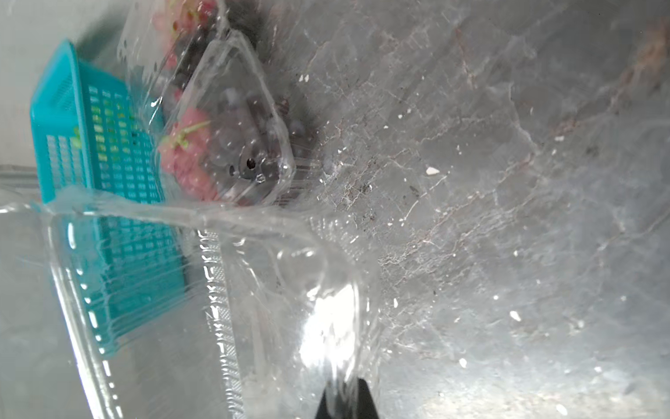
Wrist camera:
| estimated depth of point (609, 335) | 156 millimeters |
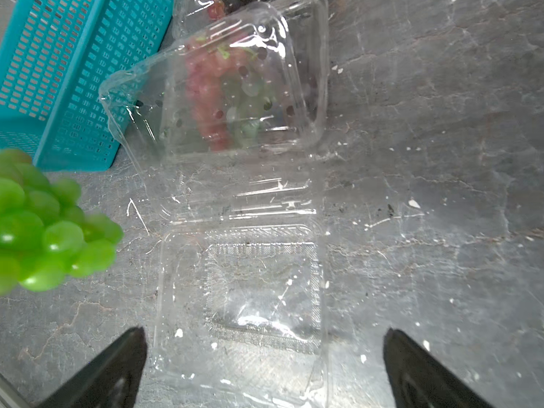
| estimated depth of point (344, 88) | 256 millimeters |
